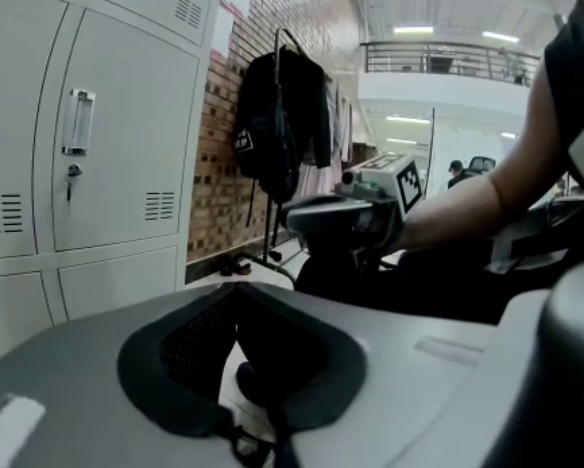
How far back from the lens is pixel <88, 27>, in centimeters? Answer: 11.2
Report the point-to-point distance between pixel <65, 115> and pixel <93, 72>. [centimeters] Answer: 9.1
distance from camera to pixel <93, 72>, in centimeters? Answer: 16.1
Please tell me the depth of pixel <92, 43> as seen from the camera. [centimeters] Answer: 13.4
